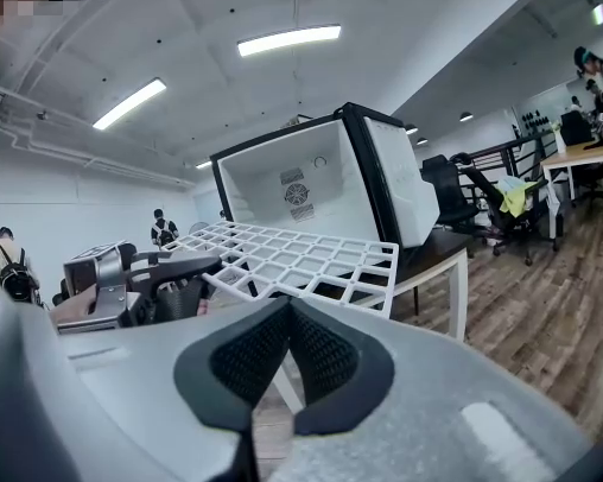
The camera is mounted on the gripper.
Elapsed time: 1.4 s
Say the depth of the fridge at pixel <302, 181>.
about 0.64 m

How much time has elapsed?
1.4 s

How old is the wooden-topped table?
The photo doesn't show how old the table is.

Not the pixel distance, the real one: how far is the fridge at pixel <302, 181> from the spot at pixel <299, 217>?
about 0.14 m

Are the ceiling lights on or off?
The ceiling lights are on.

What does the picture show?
A wide-angle view from a gripper shows a white lattice rack in front of an open, white-lined box with a black frame on a table, in a large room with office chairs and people in the background.

Range to the spot at pixel <374, 52>?
about 1.80 m

